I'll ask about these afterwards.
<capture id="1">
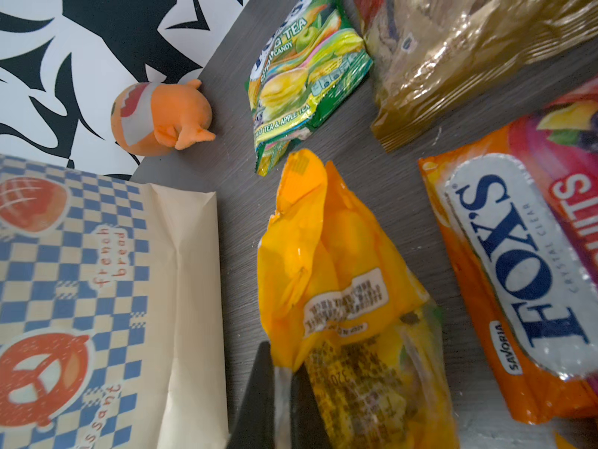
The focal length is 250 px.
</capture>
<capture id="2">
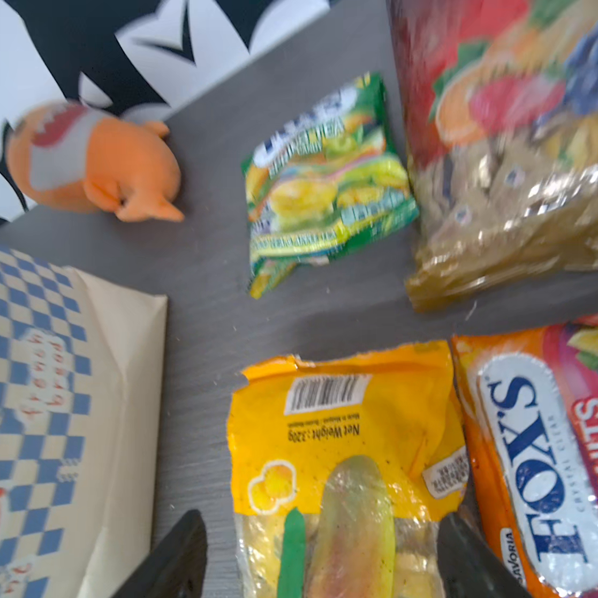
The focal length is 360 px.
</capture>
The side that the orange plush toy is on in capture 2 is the left.
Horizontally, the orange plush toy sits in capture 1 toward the left.
